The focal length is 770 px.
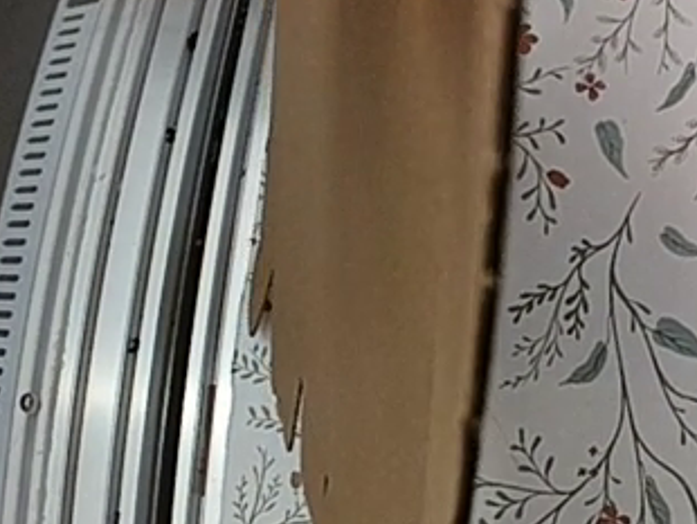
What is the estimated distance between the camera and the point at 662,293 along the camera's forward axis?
1.091 ft

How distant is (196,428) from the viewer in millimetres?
375

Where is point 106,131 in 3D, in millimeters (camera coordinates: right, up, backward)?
(-145, 78, -441)

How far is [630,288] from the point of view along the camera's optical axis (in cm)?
33.7

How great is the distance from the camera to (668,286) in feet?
1.09

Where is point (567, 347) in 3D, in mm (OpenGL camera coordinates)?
(99, -39, -337)

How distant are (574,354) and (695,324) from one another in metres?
0.06

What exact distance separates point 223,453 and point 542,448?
153 mm

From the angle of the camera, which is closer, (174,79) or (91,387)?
(91,387)

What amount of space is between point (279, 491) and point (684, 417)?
0.19 meters

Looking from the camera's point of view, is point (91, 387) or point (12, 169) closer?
point (91, 387)

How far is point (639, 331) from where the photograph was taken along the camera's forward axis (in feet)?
1.08

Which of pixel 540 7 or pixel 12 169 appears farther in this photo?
pixel 12 169

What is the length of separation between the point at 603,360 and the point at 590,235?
2.38 inches

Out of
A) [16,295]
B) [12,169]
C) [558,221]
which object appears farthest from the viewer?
[12,169]

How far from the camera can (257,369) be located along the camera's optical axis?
37.2 cm

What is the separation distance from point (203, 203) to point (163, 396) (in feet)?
0.35

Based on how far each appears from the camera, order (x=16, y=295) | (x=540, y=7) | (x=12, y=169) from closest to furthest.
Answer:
(x=540, y=7) → (x=16, y=295) → (x=12, y=169)

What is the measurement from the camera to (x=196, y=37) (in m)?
0.44

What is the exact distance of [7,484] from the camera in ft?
1.28

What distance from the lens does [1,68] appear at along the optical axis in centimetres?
48.2

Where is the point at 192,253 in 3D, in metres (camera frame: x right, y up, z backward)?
(-0.084, 0.005, -0.406)

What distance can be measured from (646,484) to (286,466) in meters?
0.17
